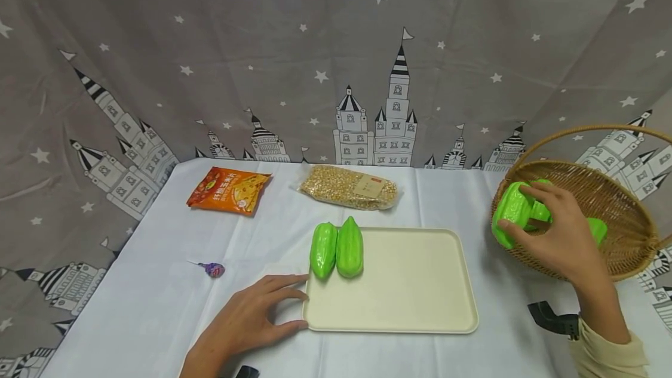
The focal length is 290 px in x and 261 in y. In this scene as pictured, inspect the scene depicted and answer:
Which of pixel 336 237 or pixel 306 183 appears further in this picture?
pixel 306 183

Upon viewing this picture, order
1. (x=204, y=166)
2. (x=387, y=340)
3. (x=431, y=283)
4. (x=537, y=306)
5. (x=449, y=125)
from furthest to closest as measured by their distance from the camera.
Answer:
(x=204, y=166), (x=449, y=125), (x=431, y=283), (x=387, y=340), (x=537, y=306)

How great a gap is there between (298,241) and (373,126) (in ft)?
1.045

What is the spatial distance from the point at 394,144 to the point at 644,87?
45.7cm

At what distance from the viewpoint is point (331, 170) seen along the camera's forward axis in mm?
680

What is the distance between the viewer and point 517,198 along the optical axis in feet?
1.414

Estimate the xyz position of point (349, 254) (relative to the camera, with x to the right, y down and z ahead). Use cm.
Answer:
(2.5, 13.1, 52.0)

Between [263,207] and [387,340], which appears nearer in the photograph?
[387,340]

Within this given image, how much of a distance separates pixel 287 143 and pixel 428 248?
41.6cm

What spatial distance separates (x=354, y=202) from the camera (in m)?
0.630

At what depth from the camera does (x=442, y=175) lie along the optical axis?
0.699 meters

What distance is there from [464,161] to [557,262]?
391mm

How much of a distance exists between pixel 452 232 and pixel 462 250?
1.85 inches

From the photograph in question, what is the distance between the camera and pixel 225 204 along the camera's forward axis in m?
0.637

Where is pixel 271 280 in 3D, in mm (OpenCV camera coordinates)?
(-108, 171, 499)

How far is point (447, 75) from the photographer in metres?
0.532

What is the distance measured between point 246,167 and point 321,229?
0.295m

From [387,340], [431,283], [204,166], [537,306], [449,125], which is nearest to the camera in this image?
[537,306]

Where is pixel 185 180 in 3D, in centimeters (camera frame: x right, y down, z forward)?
(-34.9, -2.2, 70.8)

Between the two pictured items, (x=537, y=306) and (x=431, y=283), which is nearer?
(x=537, y=306)

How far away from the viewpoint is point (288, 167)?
71.7 centimetres

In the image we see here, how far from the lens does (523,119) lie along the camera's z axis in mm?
565

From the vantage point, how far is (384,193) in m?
0.630
